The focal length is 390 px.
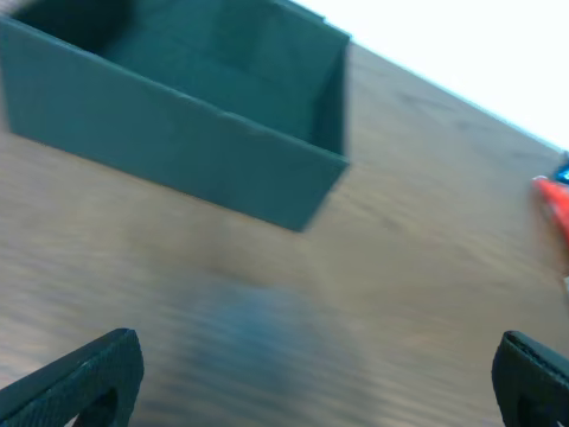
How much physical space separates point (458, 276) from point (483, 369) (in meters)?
0.08

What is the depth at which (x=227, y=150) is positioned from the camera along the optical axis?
0.785ft

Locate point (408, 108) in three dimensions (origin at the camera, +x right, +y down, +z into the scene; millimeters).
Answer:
(163, -138, 493)

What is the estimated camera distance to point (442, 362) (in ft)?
0.88

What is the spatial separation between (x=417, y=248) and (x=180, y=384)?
223 mm

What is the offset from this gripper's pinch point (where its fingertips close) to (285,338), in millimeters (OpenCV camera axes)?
(-6, 43, 142)

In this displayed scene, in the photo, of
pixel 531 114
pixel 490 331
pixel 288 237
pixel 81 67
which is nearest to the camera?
pixel 81 67

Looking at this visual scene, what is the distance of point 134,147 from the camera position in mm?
248

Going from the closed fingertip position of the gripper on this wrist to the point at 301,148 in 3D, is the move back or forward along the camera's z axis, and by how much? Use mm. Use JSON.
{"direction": "forward", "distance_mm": 135}

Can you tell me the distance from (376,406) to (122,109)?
0.759 feet

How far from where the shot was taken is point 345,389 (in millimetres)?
231

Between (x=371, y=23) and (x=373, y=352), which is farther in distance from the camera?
(x=371, y=23)

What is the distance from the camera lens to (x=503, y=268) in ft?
1.20

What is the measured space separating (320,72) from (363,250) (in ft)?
0.61

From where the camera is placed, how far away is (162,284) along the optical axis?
23.1cm

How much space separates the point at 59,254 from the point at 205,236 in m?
0.08

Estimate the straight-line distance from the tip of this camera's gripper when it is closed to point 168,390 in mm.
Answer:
134

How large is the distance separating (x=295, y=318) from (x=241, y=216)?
83 millimetres

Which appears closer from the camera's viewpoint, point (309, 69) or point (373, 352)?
point (373, 352)

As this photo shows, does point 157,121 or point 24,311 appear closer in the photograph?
point 24,311

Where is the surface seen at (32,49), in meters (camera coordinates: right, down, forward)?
(-0.128, -0.083, 0.205)

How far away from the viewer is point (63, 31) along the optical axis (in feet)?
0.85

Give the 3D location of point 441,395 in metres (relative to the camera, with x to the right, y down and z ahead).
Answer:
(0.107, 0.124, 0.252)

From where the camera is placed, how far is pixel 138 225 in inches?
9.75

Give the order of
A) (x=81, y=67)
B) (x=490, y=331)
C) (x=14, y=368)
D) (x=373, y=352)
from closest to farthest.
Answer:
(x=14, y=368)
(x=81, y=67)
(x=373, y=352)
(x=490, y=331)

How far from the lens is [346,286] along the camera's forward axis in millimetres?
279

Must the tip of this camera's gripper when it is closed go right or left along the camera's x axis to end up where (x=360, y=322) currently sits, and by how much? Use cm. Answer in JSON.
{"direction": "right", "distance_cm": 4.7}
